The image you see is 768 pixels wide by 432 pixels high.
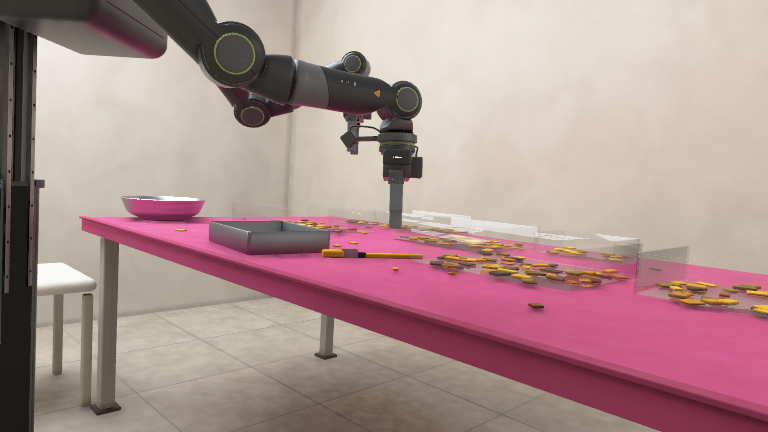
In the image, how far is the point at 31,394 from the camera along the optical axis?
3.265 ft

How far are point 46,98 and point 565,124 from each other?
9.280 feet

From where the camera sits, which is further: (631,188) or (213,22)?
(631,188)

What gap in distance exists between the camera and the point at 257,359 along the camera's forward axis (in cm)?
274.9

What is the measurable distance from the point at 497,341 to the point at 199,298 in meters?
3.402

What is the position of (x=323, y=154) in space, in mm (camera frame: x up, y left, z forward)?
(450, 443, 3878)

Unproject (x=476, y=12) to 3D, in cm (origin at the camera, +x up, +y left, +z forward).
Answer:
(112.0, -50.9, 291.6)

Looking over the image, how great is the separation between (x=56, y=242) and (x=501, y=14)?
2828 millimetres

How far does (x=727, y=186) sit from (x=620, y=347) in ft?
5.707

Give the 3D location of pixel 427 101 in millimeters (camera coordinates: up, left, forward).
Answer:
(685, -260, 3169)

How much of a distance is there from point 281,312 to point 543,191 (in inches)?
80.13

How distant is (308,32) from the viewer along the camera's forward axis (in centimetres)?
400.3

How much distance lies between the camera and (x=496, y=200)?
2828 millimetres

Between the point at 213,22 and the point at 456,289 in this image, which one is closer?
the point at 213,22

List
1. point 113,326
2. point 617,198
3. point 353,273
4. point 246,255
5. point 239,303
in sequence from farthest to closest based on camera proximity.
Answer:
point 239,303 → point 617,198 → point 113,326 → point 246,255 → point 353,273

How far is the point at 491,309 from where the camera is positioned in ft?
2.903

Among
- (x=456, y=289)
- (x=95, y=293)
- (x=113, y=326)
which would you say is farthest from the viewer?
(x=95, y=293)

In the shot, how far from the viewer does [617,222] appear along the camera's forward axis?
2.377 meters

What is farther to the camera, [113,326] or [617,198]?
[617,198]

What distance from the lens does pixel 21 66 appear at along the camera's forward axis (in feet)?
3.015

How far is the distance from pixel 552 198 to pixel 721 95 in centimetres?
81.6

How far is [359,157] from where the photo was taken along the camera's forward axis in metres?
3.600

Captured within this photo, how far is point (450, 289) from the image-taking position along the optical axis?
1.037m
